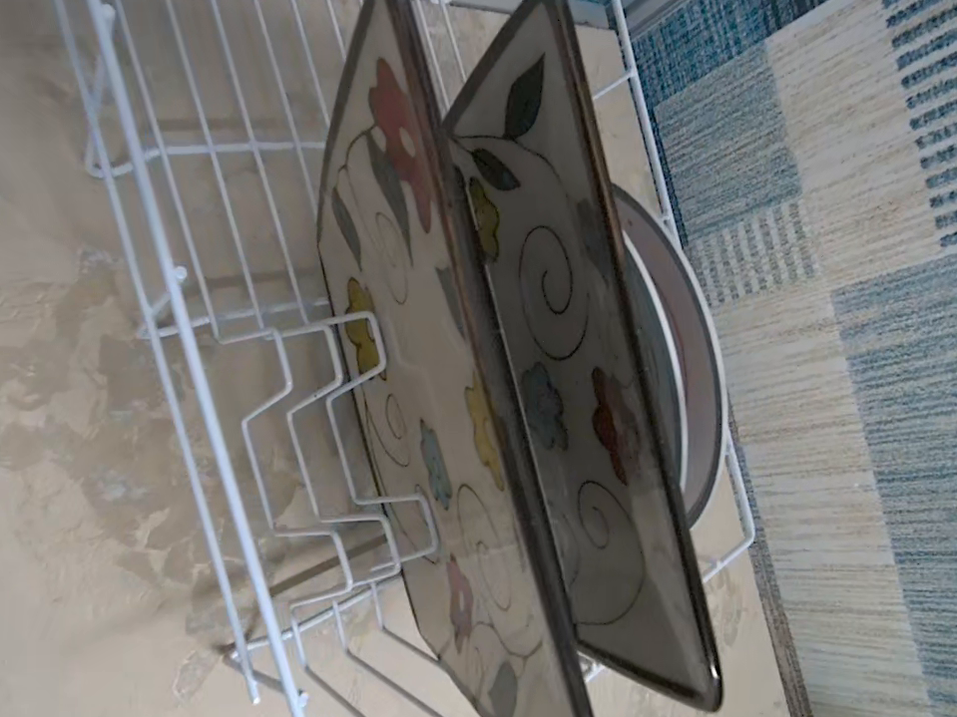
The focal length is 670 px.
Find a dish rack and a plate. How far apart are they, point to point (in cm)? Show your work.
Dish rack: pixel (252, 320), depth ≈ 36.1 cm
Plate: pixel (525, 142), depth ≈ 23.2 cm
Difference in the image plane ≈ 12.9 cm
Depth difference = 36.1 - 23.2 = 12.9 cm
Distance = √(difference in the image plane² + depth difference²) = √(12.9² + 12.9²) = 18.2 cm
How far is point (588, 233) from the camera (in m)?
0.211
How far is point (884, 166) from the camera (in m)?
0.555
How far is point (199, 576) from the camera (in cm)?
32.7
